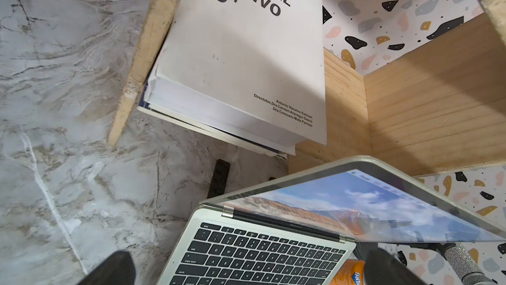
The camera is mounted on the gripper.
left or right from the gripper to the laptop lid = right
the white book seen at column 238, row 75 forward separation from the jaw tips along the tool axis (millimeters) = 118
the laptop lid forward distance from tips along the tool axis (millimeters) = 72
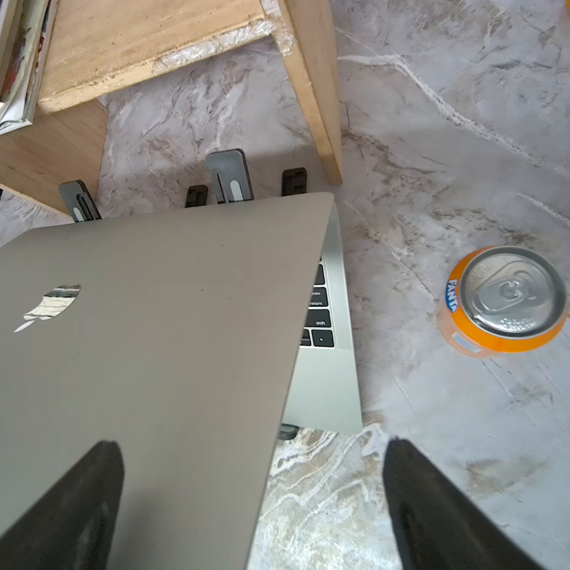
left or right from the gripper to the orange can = right
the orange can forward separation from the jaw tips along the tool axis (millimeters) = 112
